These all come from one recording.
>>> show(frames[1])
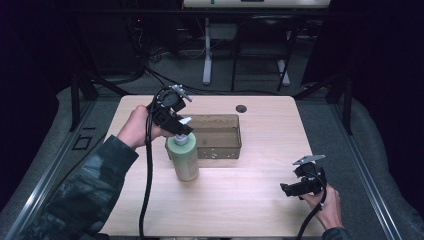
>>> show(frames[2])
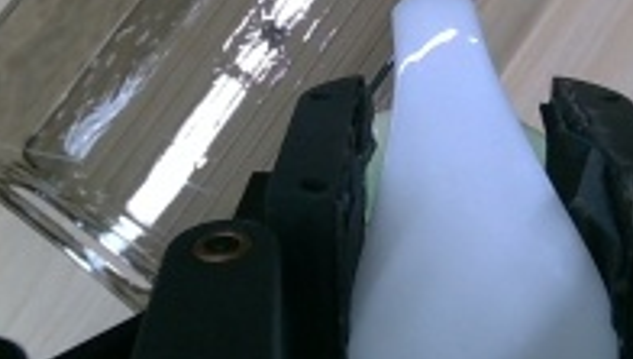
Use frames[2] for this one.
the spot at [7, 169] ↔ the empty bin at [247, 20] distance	5.3 inches
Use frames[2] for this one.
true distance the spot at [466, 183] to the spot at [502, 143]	0.5 inches
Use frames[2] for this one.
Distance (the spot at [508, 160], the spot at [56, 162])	12.8 inches
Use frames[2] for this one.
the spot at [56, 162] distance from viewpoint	15.0 inches
